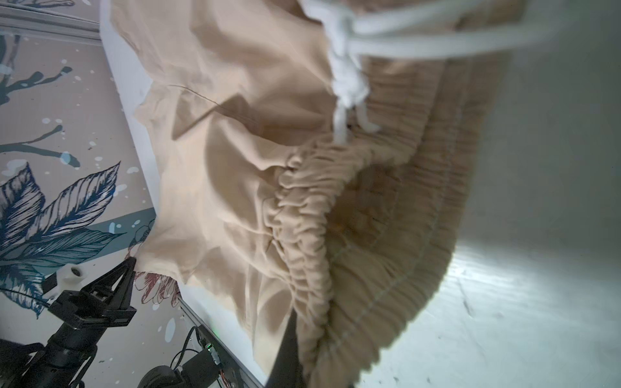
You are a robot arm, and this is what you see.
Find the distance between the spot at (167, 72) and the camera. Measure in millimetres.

257 mm, roughly.

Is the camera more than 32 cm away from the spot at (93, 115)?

yes

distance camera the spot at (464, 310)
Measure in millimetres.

106 mm from the camera.

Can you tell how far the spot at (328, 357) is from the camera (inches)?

Looks like 2.6 in.

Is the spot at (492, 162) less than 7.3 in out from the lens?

yes

